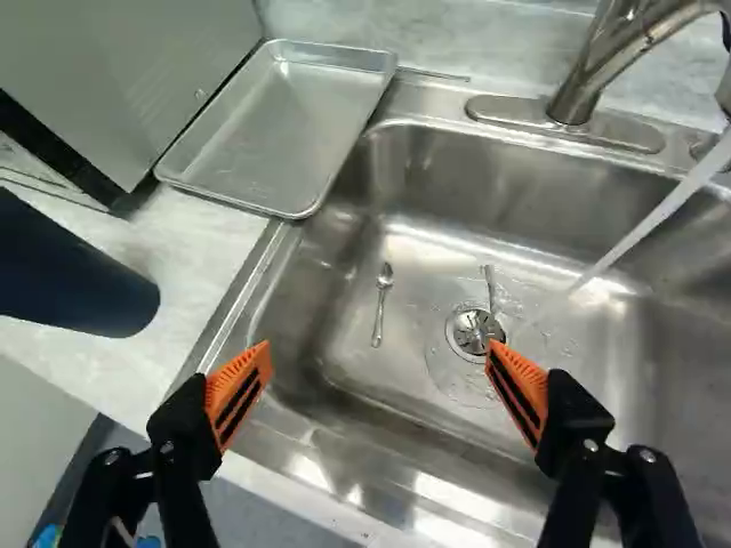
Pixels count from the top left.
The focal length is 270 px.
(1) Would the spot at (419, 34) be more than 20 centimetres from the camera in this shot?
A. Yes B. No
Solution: A
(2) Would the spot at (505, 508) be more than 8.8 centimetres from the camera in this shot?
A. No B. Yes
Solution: B
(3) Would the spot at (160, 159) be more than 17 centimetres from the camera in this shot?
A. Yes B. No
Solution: A
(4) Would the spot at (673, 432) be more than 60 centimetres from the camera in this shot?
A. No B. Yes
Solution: A
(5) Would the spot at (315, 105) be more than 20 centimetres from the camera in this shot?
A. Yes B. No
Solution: A
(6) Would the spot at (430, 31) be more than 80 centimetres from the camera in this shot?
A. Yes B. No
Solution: B
